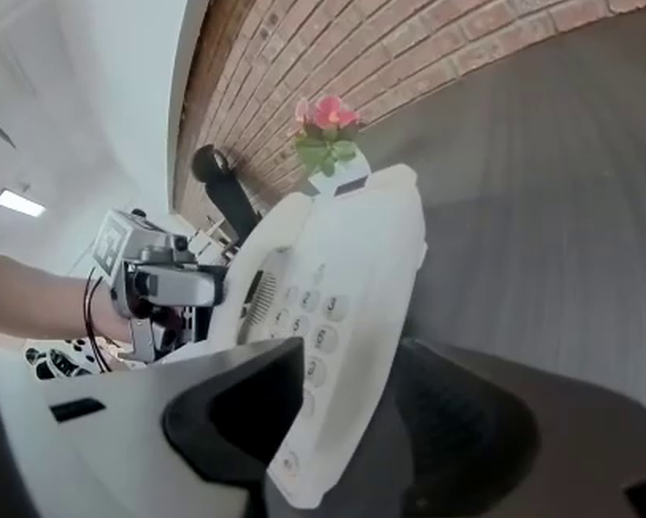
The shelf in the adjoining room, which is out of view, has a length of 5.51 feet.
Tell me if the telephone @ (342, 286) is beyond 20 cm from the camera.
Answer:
no
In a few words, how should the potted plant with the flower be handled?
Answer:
Gently, by its pot
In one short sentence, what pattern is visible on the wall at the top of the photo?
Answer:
The wall displays rows of reddish-brown bricks separated by lighter mortar lines.
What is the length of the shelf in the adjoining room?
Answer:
5.51 feet
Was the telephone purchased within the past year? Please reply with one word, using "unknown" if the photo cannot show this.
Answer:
Unknown
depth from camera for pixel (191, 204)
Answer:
approximately 279.7 cm
